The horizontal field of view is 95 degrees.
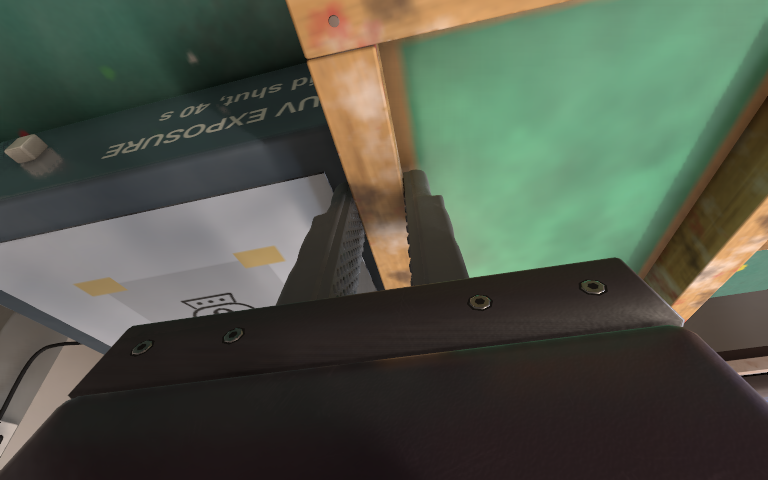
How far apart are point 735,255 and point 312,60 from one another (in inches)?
10.14

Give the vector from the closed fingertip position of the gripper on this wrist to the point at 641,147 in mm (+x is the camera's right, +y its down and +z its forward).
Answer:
(132, -26, -2)

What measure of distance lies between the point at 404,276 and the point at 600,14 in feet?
0.479

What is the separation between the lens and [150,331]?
0.081m

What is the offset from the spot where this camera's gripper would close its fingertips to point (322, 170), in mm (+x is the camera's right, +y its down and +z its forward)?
(-39, -22, 39)

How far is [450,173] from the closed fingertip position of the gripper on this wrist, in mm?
38

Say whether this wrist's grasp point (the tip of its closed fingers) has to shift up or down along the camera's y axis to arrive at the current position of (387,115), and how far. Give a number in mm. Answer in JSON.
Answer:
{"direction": "up", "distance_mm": 23}

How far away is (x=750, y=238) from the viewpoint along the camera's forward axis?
197 mm

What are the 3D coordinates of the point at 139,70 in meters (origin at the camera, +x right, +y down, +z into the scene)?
(-0.184, -0.127, 0.267)

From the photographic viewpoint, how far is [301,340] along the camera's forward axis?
0.069m

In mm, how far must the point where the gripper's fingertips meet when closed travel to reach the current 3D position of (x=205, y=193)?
127

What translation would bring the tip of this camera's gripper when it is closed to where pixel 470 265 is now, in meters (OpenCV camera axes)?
(0.062, 0.040, 0.069)

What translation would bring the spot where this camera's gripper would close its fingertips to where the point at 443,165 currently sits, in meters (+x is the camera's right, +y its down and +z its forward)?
(0.031, -0.017, 0.000)

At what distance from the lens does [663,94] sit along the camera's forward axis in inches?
6.33

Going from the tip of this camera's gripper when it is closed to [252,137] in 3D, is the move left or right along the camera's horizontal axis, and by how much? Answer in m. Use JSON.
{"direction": "left", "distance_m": 0.078}

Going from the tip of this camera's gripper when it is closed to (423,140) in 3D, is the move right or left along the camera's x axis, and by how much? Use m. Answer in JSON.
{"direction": "right", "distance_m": 0.019}

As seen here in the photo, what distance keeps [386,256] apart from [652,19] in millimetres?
148

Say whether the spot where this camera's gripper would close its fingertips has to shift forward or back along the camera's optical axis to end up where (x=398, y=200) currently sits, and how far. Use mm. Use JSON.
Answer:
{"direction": "back", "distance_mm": 25}

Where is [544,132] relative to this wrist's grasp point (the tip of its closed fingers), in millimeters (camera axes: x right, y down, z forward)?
(78, -30, -12)

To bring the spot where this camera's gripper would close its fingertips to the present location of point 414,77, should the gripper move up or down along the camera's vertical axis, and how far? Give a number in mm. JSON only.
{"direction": "up", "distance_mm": 46}
